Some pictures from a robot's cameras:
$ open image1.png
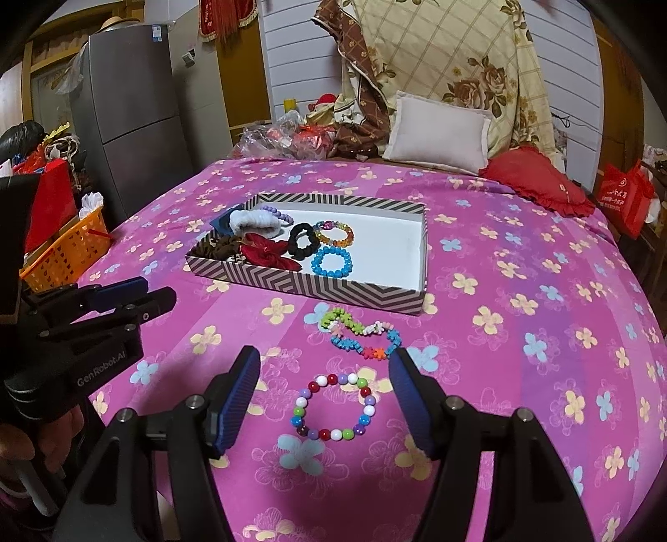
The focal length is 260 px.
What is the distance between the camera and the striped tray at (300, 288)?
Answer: Roughly 29.6 cm.
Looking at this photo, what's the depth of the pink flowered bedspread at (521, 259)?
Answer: Roughly 32.3 cm.
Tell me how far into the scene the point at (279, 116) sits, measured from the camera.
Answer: Roughly 118.3 cm.
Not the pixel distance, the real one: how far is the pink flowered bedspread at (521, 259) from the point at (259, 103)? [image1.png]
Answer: Roughly 146.6 cm.
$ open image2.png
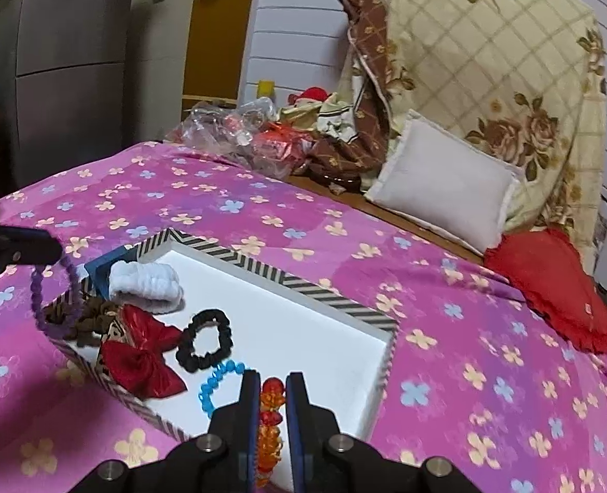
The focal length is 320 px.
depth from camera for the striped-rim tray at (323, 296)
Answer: Roughly 36.9 cm.
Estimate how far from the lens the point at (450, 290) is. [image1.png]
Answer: Roughly 29.0 cm.
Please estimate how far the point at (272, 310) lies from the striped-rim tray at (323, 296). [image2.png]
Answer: Roughly 6.2 cm.
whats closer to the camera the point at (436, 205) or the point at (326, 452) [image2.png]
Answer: The point at (326, 452).
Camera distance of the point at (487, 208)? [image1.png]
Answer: Roughly 46.1 cm.
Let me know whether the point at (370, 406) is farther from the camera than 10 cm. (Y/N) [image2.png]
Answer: Y.
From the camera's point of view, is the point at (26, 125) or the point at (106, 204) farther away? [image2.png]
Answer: The point at (26, 125).
